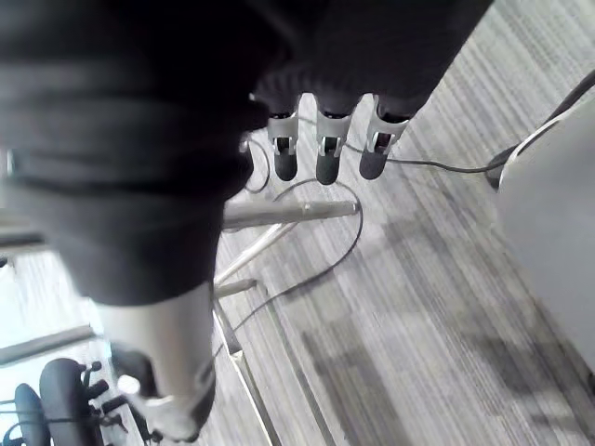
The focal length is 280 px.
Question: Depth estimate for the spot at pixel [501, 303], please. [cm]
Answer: 52.6 centimeters

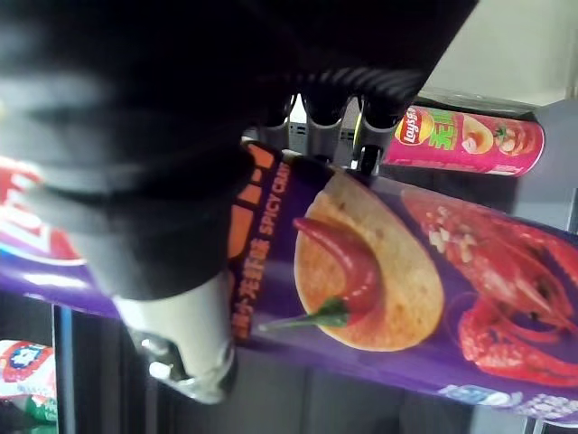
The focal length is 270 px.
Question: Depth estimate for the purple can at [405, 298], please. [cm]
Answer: 8.8 centimeters

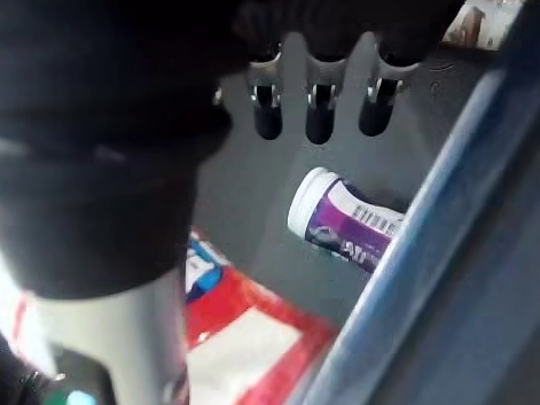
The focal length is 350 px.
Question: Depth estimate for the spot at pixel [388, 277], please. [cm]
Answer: 9.0 centimeters

